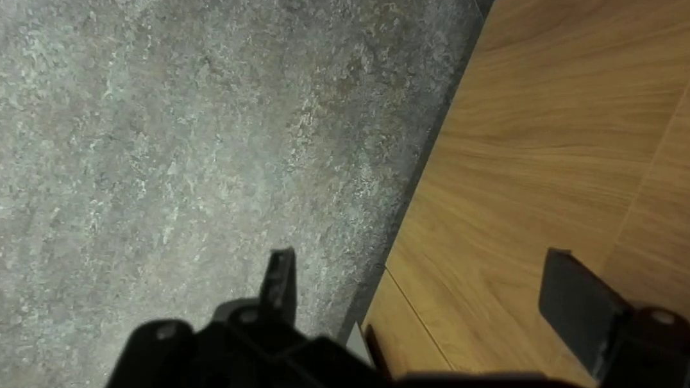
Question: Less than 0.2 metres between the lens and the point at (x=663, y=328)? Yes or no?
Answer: Yes.

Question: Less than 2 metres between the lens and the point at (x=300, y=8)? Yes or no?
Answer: Yes.

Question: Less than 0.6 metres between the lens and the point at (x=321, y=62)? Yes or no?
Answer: No.

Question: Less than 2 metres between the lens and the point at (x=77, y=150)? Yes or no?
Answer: Yes.

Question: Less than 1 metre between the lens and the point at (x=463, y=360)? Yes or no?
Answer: Yes.

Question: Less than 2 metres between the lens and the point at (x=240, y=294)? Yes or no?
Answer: Yes.

